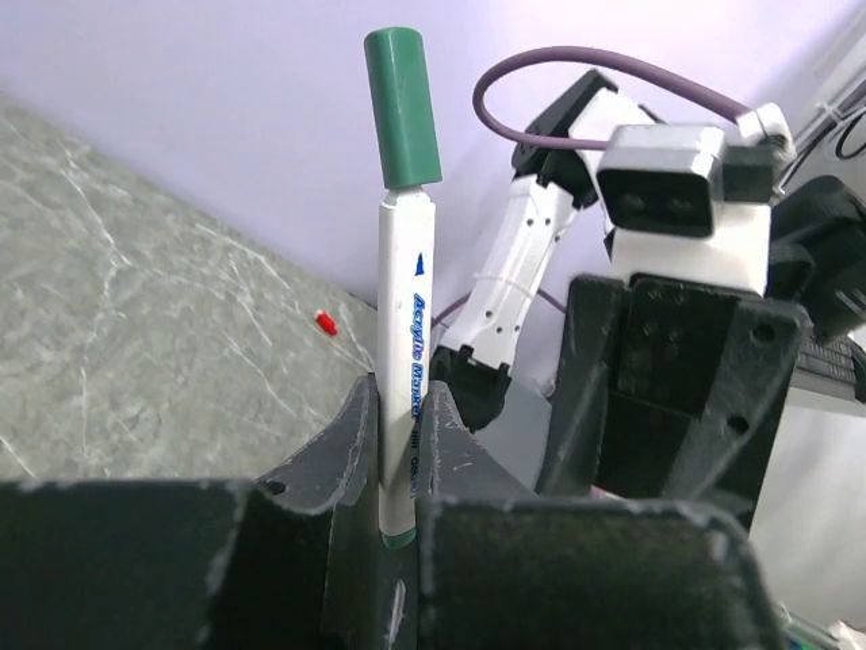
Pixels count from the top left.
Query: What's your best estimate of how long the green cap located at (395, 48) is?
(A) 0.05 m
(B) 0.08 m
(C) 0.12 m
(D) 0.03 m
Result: D
